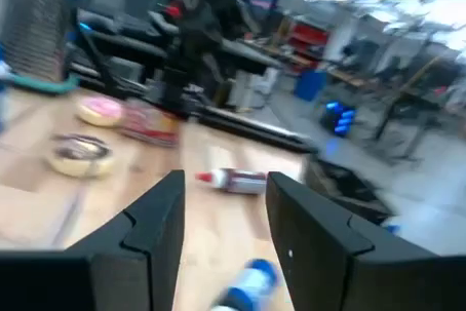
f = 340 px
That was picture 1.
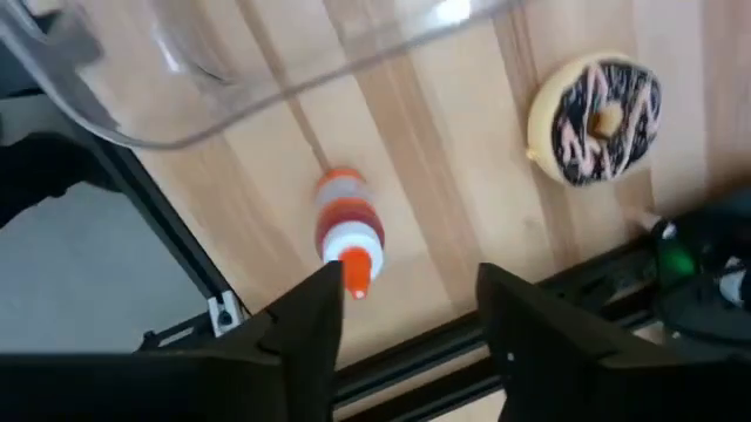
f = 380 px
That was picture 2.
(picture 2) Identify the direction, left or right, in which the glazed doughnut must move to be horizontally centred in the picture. left
